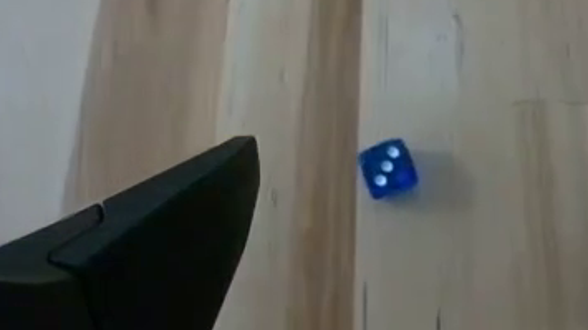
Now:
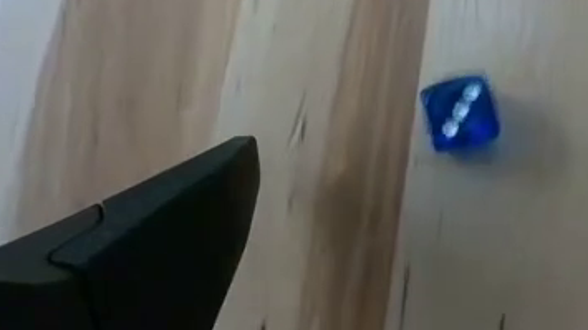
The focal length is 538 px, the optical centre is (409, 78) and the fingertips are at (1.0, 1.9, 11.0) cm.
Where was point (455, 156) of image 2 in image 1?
[389, 202]
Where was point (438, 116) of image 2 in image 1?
[371, 172]
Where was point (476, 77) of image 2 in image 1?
[397, 139]
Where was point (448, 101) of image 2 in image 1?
[377, 160]
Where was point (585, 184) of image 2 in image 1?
[486, 213]
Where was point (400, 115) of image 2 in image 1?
[345, 177]
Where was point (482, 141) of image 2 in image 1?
[406, 189]
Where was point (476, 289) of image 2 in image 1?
[416, 301]
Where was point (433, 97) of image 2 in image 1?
[366, 157]
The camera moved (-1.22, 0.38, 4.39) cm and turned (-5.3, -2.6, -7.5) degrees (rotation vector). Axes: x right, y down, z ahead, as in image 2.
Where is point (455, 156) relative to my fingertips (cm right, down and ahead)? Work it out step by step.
In image 1: (389, 202)
Lens distortion: small
Without the rotation = (389, 202) rotated by (5.3, 2.6, 7.5) degrees = (401, 149)
Disparity in x = 401 − 455 = -54 px
Pixels from centre = 401 − 409 = -8 px
Depth = (focal length × move right − pixels from centre × move ahead) ÷ disparity = (538 × (-1.22) − (-8) × 4.39) ÷ (-54) = (-656.36 − (-35.12)) ÷ (-54) = -621.24 ÷ (-54) = 11.5 cm
Right of the camera = (x − centre x) × depth ÷ focal length = (455 − 409) × 11.5 ÷ 538 = 1.0 cm
Down from the camera = (y − centre y) × depth ÷ focal length = (156 − 78) × 11.5 ÷ 538 = 1.7 cm
Offset = (right, down, depth) − fingertips = (1.0, 1.7, 11.5) − (1.0, 1.9, 11.0) = (0.0, -0.2, 0.5) cm
Between the fingers? maybe
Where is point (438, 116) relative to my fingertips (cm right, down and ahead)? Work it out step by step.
In image 1: (371, 172)
Lens distortion: small
Without the rotation = (371, 172) rotated by (5.3, 2.6, 7.5) degrees = (387, 117)
Disparity in x = 387 − 438 = -51 px
Pixels from centre = 387 − 409 = -22 px
Depth = (focal length × move right − pixels from centre × move ahead) ÷ disparity = (538 × (-1.22) − (-22) × 4.39) ÷ (-51) = (-656.36 − (-96.58)) ÷ (-51) = -559.78 ÷ (-51) = 11.0 cm
Right of the camera = (x − centre x) × depth ÷ focal length = (438 − 409) × 11.0 ÷ 538 = 0.6 cm
Down from the camera = (y − centre y) × depth ÷ focal length = (116 − 78) × 11.0 ÷ 538 = 0.8 cm
Offset = (right, down, depth) − fingertips = (0.6, 0.8, 11.0) − (1.0, 1.9, 11.0) = (-0.4, -1.1, 0.0) cm
Between the fingers? maybe
